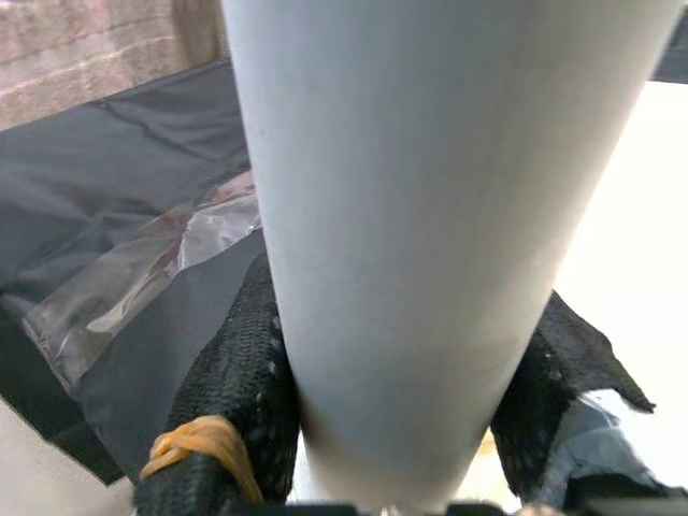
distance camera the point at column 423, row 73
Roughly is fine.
0.04 m
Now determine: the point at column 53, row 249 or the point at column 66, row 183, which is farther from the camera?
The point at column 66, row 183
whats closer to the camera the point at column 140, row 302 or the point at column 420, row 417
The point at column 420, row 417
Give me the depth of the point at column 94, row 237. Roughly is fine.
0.29 m
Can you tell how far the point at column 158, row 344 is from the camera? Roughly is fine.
0.23 m
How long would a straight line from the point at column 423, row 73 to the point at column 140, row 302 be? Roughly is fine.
0.24 m
